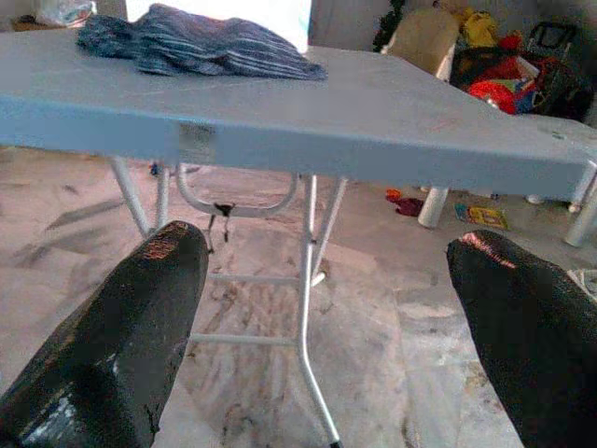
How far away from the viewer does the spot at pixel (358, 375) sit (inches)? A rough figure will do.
38 in

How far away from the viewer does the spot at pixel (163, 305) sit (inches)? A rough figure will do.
3 in

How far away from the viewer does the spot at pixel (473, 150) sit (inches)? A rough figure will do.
13 in

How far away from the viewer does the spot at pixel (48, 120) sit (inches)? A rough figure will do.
13 in

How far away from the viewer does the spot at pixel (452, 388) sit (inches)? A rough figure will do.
38 in

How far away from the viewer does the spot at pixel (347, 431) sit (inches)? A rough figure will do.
33 in

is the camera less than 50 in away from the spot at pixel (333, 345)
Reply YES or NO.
YES

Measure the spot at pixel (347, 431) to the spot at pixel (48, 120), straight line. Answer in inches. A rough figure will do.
32 in

